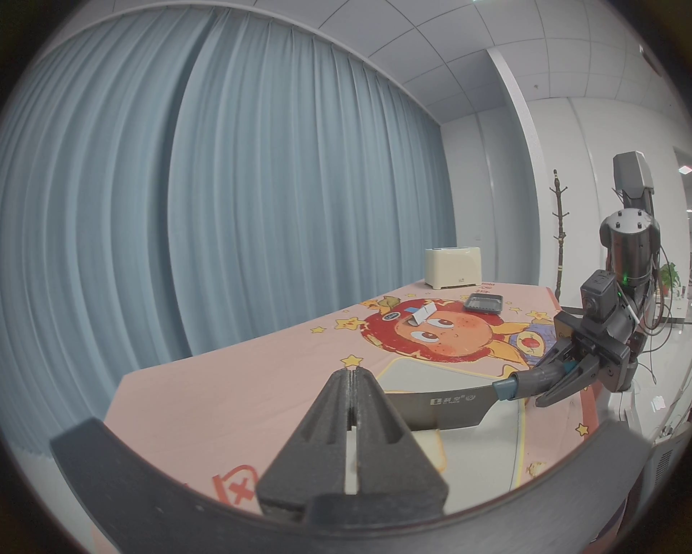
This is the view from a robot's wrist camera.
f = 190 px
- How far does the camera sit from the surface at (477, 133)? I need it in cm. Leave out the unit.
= 187.9
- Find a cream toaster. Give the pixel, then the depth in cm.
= (452, 267), 68.0 cm
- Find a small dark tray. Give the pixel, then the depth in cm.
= (484, 303), 46.4 cm
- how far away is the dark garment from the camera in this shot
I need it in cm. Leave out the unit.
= Not visible.
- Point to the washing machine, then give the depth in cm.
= Not in the image.
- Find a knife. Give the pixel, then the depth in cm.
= (443, 405), 9.2 cm
